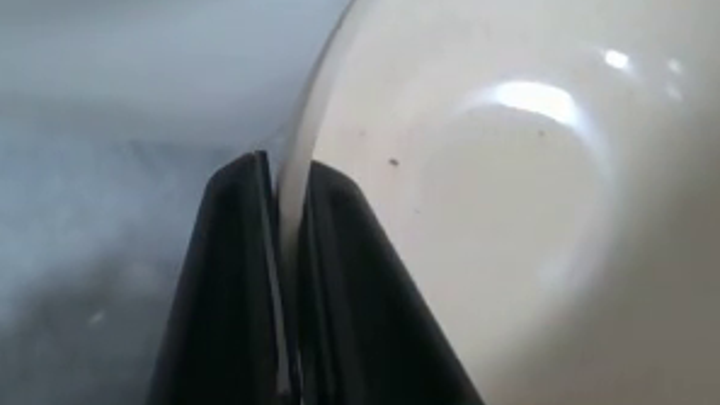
**Work out how far pixel 633,170 is from the camera's viewpoint. Answer in a sentence.**
In this image, the depth of pixel 633,170 is roughly 19.2 centimetres.

**If you stretched a string from pixel 156,117 straight to pixel 18,197, how long would it be? Answer in a sentence.**
The real-world distance between pixel 156,117 and pixel 18,197 is approximately 23.6 centimetres.

**Checking: how far is pixel 117,297 from my camera right now? Answer in a sentence.**
The picture puts pixel 117,297 at a depth of 78.0 centimetres.

**Is pixel 66,105 in excess of 100 centimetres from the lens?**
No

**What is the depth value of pixel 699,352? Answer in a sentence.**
The distance between the lens and pixel 699,352 is 18.6 centimetres.

**Would you say pixel 18,197 or pixel 156,117 is farther from the camera? Answer in a sentence.**
Ranking pixel 18,197 and pixel 156,117 by depth, the farther comes out as pixel 18,197.

